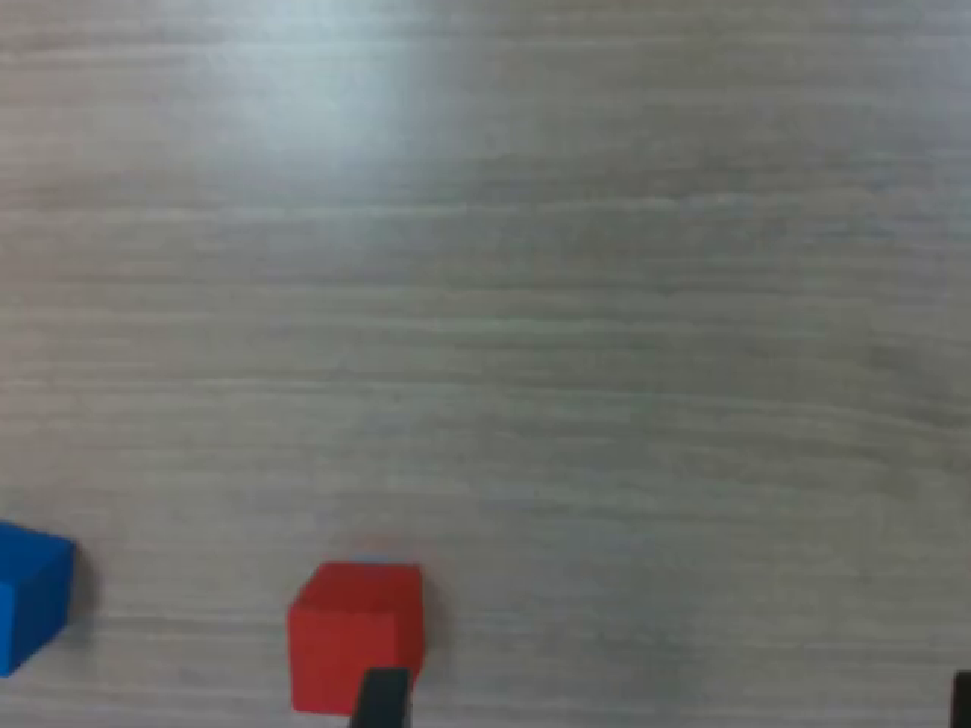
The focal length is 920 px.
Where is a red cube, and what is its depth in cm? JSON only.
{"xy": [357, 634], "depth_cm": 20.7}
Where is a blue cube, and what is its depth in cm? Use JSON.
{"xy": [31, 596], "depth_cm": 22.4}
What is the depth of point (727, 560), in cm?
21.9
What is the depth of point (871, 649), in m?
0.219
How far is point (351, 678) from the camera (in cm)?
20.9
